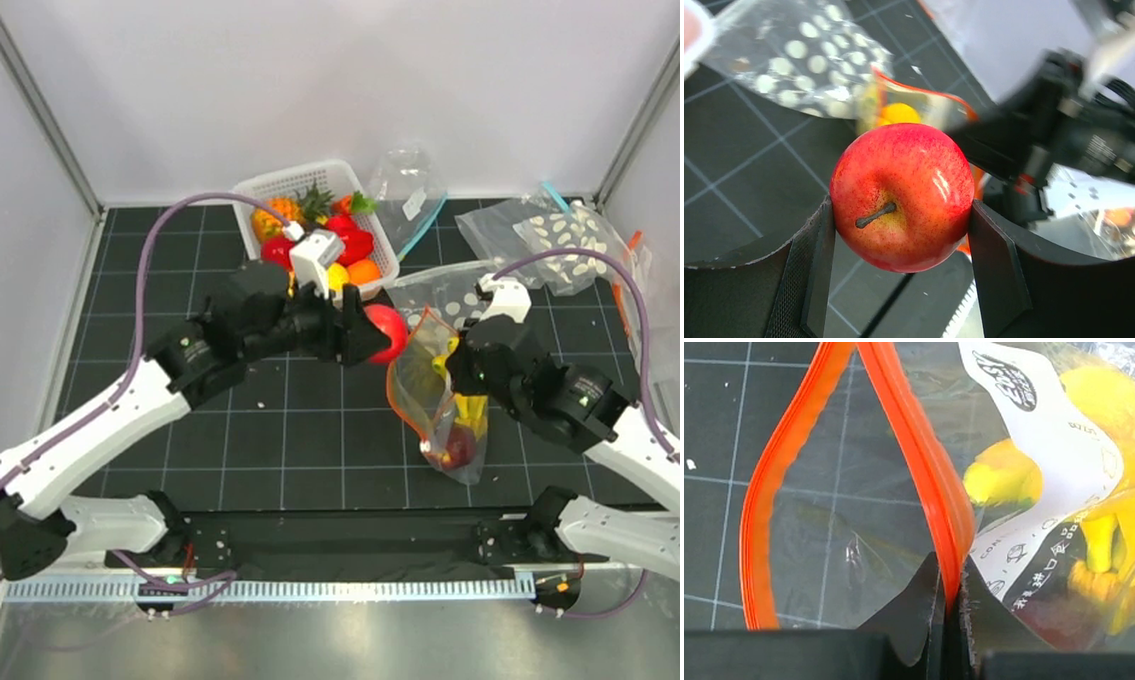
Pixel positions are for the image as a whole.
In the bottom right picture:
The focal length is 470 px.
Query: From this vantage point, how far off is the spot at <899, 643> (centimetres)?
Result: 8.0 centimetres
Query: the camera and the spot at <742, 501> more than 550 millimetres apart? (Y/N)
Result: N
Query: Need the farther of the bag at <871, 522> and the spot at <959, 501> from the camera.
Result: The bag at <871, 522>
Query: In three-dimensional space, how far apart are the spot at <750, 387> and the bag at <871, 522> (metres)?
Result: 0.170 metres
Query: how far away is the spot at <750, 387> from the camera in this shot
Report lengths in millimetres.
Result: 436 millimetres
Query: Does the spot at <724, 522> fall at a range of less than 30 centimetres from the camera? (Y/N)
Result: N
